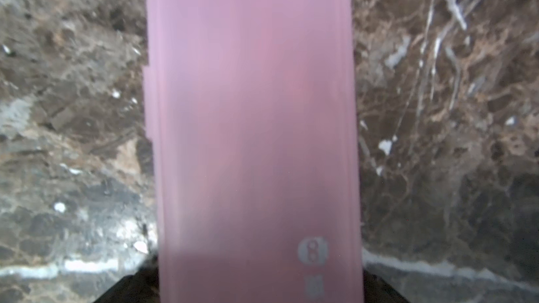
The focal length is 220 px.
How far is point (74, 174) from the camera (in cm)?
9.8
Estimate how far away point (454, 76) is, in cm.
9.5
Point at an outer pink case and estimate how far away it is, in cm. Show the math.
Position in the image: (249, 80)
Edge pixels: (154, 155), (356, 147)
Span in the image = √((356 - 154)² + (155 - 147)²) = 202 px
Actual span ≈ 8.7 cm
Depth = focal length × actual span / span in the image = 220 × 8.7 / 202 = 9.5 cm
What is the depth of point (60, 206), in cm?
9.8
